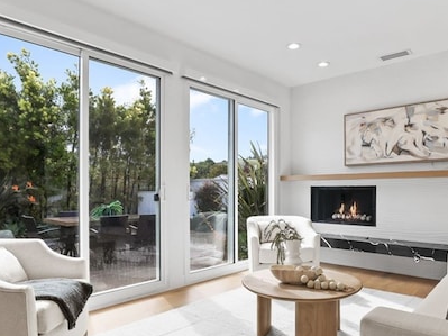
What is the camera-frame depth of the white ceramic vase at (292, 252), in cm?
301.0
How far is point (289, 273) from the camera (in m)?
2.40
